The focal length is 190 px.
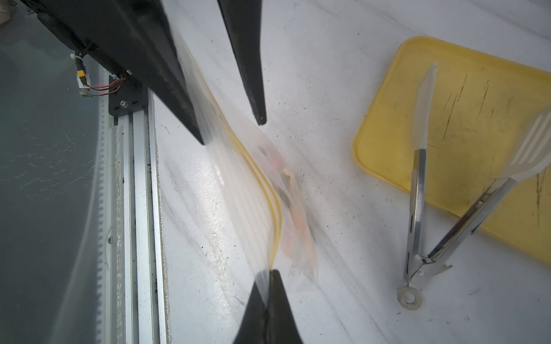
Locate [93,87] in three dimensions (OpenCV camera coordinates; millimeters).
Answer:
(-330, -151, 364)

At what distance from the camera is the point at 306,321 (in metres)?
0.226

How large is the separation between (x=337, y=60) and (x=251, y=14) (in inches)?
11.56

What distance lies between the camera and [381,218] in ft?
0.805

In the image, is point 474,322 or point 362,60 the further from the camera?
point 362,60

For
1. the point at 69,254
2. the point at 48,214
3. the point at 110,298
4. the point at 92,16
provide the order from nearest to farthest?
the point at 92,16, the point at 110,298, the point at 69,254, the point at 48,214

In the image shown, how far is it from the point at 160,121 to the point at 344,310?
1.219 feet

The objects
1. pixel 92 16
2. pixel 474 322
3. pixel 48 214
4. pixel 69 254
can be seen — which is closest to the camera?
pixel 92 16

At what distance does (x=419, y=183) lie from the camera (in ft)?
0.759

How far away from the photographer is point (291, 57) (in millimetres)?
323

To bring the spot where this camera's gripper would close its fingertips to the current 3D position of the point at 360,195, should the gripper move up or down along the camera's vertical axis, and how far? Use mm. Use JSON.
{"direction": "up", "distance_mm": 22}

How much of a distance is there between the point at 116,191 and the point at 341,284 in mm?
349

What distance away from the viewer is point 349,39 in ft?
1.043

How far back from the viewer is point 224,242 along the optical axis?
0.858 feet

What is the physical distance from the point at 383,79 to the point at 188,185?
326mm

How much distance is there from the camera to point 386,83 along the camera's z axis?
0.945 feet

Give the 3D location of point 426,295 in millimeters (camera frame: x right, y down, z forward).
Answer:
(181, 132, 219)

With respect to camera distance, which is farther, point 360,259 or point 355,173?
point 355,173

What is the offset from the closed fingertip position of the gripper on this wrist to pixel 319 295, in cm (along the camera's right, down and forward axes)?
(6.2, 8.8, 13.6)

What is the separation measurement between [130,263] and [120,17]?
11.95 inches

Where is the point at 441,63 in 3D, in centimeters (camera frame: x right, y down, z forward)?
(25.6, -15.0, 28.4)

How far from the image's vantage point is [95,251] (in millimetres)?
279

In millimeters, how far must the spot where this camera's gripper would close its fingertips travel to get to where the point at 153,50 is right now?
104

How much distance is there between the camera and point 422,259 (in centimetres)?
22.8

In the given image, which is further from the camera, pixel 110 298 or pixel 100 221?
pixel 100 221

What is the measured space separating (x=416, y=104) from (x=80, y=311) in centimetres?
53.0

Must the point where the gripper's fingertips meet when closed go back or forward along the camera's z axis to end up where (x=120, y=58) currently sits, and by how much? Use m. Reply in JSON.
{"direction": "back", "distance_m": 0.025}
